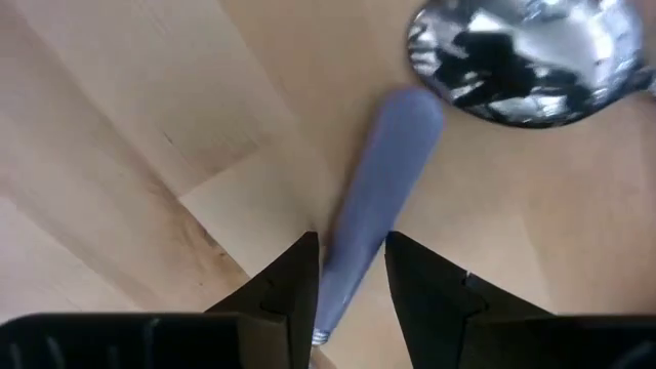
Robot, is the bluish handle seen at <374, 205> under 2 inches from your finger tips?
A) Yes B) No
A
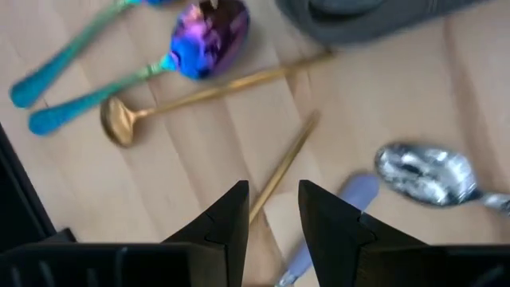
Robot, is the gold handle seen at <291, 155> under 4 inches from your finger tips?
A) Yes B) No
A
